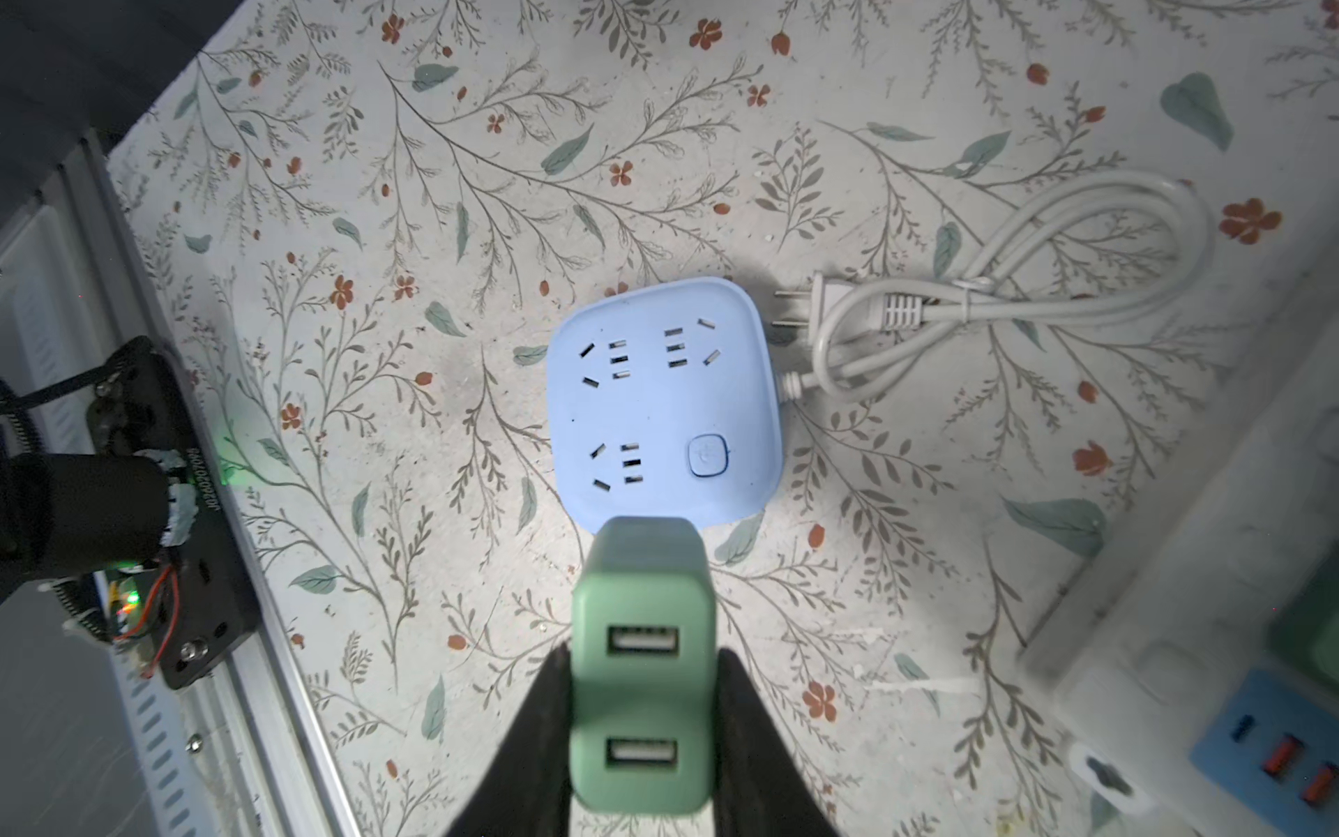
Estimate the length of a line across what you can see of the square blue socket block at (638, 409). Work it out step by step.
Real size: about 9.7 cm
Opposite edges: (550, 419), (776, 395)
Size in the image = sqrt((776 - 550)^2 + (419 - 395)^2) = 227 px
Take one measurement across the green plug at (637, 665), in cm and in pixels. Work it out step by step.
Real size: about 2.5 cm
Opposite edges: (571, 665), (715, 666)
Size in the image = sqrt((715 - 571)^2 + (666 - 665)^2) = 144 px
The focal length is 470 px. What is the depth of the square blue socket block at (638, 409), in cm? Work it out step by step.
Distance from the camera = focal length * real size / size in the image = 470 * 9.7 / 227 = 20.1 cm
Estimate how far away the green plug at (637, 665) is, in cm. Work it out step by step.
Distance from the camera = focal length * real size / size in the image = 470 * 2.5 / 144 = 8.2 cm
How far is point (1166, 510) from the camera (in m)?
0.158
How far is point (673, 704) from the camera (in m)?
0.080
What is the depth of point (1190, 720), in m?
0.142
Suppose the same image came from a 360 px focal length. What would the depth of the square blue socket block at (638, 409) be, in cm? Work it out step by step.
Distance from the camera = focal length * real size / size in the image = 360 * 9.7 / 227 = 15.4 cm
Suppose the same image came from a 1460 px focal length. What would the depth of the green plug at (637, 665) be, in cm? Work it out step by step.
Distance from the camera = focal length * real size / size in the image = 1460 * 2.5 / 144 = 25.3 cm
